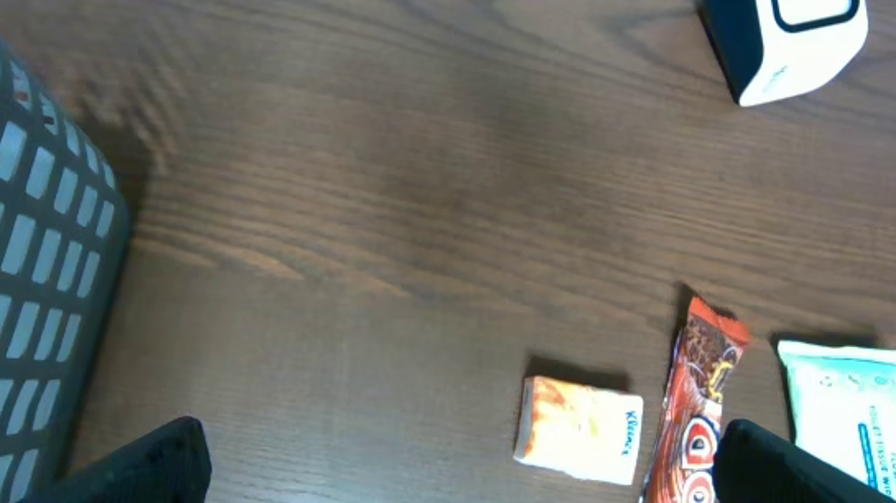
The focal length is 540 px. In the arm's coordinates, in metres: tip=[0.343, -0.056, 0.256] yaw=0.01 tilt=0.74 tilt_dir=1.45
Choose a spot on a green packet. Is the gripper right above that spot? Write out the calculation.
Green packet: pixel (854, 424)
Going straight down, the gripper lands at: (409, 421)
Gap right in the picture ≈ 0.289 m
Gap up in the picture ≈ -0.002 m
Picture right, in the arm's axes = (cos(yaw), sin(yaw)) = (cos(0.01), sin(0.01)) = (1.000, 0.010)
Picture up, in the arm's axes = (-sin(yaw), cos(yaw)) = (-0.010, 1.000)
Move = gap right × picture right + gap up × picture up = 0.289 × (1.000, 0.010) + (-0.002) × (-0.010, 1.000) = (0.289, 0.001) m
Target = tip + move = (0.343, -0.056) + (0.289, 0.001) = (0.632, -0.055) m
Length of the move = √(0.289² + 0.001²) = 0.289 m
Lined up (within 0.02 m)? 0.289 ≥ 0.02, so no
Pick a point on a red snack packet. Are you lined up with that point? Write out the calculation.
Red snack packet: pixel (678, 500)
Going straight down, the gripper lands at: (409, 421)
Gap right in the picture ≈ 0.167 m
Gap up in the picture ≈ -0.047 m
Picture right, in the arm's axes = (cos(yaw), sin(yaw)) = (cos(0.01), sin(0.01)) = (1.000, 0.010)
Picture up, in the arm's axes = (-sin(yaw), cos(yaw)) = (-0.010, 1.000)
Move = gap right × picture right + gap up × picture up = 0.167 × (1.000, 0.010) + (-0.047) × (-0.010, 1.000) = (0.167, -0.045) m
Target = tip + move = (0.343, -0.056) + (0.167, -0.045) = (0.510, -0.101) m
Length of the move = √(0.167² + (-0.045)²) = 0.173 m
Lined up (within 0.02 m)? 0.173 ≥ 0.02, so no
